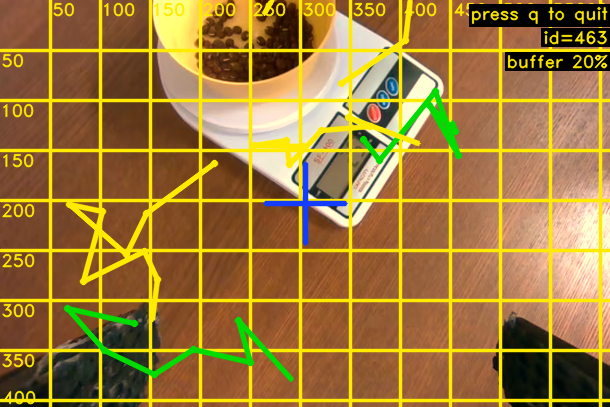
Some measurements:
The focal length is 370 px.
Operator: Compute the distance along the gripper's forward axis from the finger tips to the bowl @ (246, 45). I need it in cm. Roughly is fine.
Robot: 23
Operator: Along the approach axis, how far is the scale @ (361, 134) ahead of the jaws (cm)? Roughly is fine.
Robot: 22
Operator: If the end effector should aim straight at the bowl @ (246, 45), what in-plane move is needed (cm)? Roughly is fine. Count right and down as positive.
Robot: (-7, -6)
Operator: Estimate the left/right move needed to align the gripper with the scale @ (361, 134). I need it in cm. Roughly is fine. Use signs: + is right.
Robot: +2
